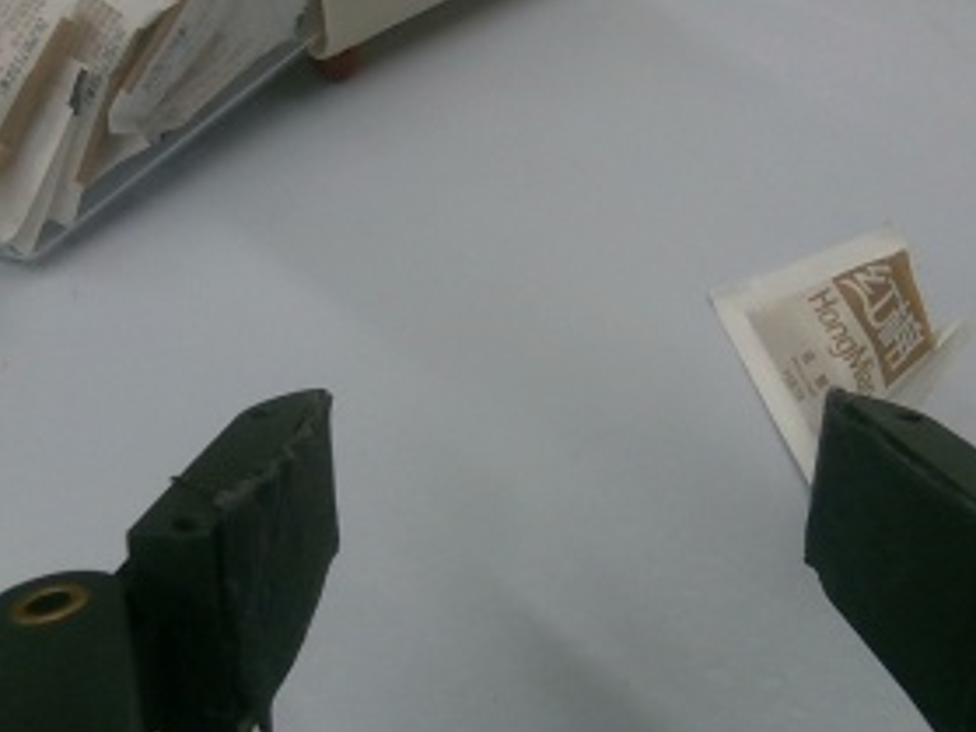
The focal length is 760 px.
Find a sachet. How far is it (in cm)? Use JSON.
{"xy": [848, 323], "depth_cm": 18.4}
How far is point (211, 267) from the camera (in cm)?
20.5
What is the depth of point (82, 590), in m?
0.066
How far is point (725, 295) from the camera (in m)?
0.208
